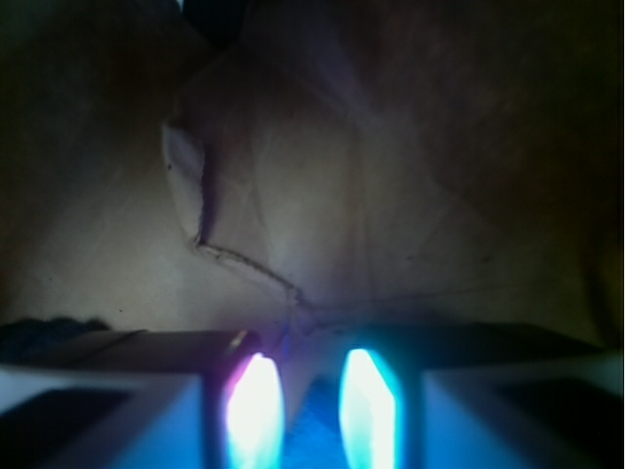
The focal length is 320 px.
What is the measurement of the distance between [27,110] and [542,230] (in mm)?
149

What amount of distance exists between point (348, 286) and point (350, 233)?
0.050 ft

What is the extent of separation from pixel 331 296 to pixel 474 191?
4.9 centimetres

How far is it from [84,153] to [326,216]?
0.242 feet

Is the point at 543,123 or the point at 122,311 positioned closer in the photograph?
the point at 543,123

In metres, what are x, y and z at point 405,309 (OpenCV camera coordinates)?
(0.031, 0.020, 0.091)

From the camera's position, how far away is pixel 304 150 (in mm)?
90

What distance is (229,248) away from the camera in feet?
0.268

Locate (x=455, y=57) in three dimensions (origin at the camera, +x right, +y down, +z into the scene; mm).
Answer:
(38, -43, 74)

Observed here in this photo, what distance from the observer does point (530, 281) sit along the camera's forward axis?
3.48 inches

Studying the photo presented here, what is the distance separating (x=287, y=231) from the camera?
89 millimetres

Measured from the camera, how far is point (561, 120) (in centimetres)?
7.5

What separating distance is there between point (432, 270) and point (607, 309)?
0.054m

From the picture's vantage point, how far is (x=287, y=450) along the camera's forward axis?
0.307 ft

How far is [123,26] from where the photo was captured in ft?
0.264

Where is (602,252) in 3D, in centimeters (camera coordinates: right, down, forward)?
(8.5, 0.4, 8.2)

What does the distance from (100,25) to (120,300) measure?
0.257 ft

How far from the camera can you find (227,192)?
0.275ft

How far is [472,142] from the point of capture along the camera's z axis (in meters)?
0.084
